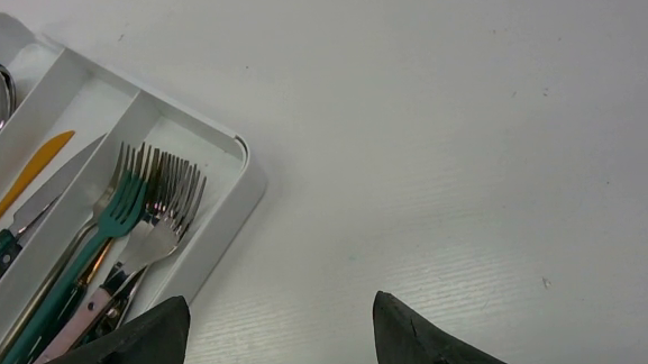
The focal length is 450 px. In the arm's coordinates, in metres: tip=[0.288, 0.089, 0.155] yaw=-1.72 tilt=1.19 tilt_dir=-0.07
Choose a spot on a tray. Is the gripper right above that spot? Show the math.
Tray: at (66, 91)
Going straight down, the gripper lands at: (332, 344)
Error right in the picture ≈ -0.197 m
Error up in the picture ≈ 0.198 m
Picture right, in the arm's axes = (cos(yaw), sin(yaw)) = (cos(-1.72), sin(-1.72)) = (-0.149, -0.989)
Picture up, in the arm's axes = (-sin(yaw), cos(yaw)) = (0.989, -0.149)
Move = error right · picture right + error up · picture up = -0.197 · (-0.149, -0.989) + 0.198 · (0.989, -0.149) = (0.225, 0.165) m
Goal = tip + move = (0.288, 0.089) + (0.225, 0.165) = (0.513, 0.254) m
Distance to move = √(0.225² + 0.165²) = 0.279 m
Lined up (within 0.02 m)? 0.279 ≥ 0.02, so no
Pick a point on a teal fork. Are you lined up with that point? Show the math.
Teal fork: at (121, 212)
Going straight down, the gripper lands at: (332, 344)
Error right in the picture ≈ -0.140 m
Error up in the picture ≈ 0.093 m
Picture right, in the arm's axes = (cos(yaw), sin(yaw)) = (cos(-1.72), sin(-1.72)) = (-0.149, -0.989)
Picture up, in the arm's axes = (-sin(yaw), cos(yaw)) = (0.989, -0.149)
Move = error right · picture right + error up · picture up = -0.140 · (-0.149, -0.989) + 0.093 · (0.989, -0.149) = (0.113, 0.125) m
Goal = tip + move = (0.288, 0.089) + (0.113, 0.125) = (0.401, 0.214) m
Distance to move = √(0.113² + 0.125²) = 0.169 m
Lined up (within 0.02 m)? 0.169 ≥ 0.02, so no
